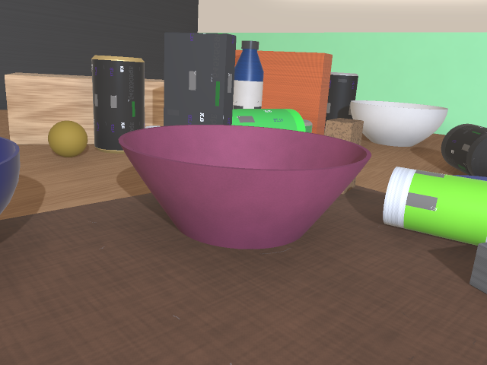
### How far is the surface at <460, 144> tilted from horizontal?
73 deg

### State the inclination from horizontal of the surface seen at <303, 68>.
90 deg

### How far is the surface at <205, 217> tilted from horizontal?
57 deg

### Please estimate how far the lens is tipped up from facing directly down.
75 deg

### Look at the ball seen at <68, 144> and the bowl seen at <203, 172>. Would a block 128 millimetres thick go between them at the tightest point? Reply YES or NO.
YES

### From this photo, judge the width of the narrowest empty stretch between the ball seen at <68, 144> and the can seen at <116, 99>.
23 millimetres

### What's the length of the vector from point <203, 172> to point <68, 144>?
320 millimetres

